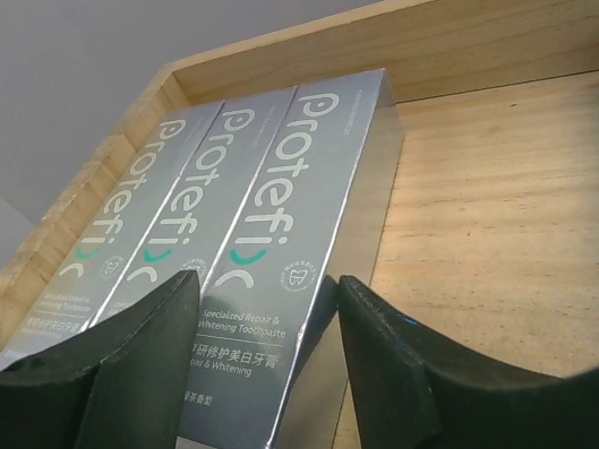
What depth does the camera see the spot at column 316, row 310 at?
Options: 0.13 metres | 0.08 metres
0.13 metres
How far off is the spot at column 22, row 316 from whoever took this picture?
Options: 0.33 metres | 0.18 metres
0.18 metres
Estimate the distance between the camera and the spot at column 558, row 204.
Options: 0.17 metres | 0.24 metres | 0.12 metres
0.17 metres
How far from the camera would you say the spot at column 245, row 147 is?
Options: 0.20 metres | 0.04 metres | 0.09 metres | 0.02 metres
0.20 metres
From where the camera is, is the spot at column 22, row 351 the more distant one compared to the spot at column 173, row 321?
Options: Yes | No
Yes
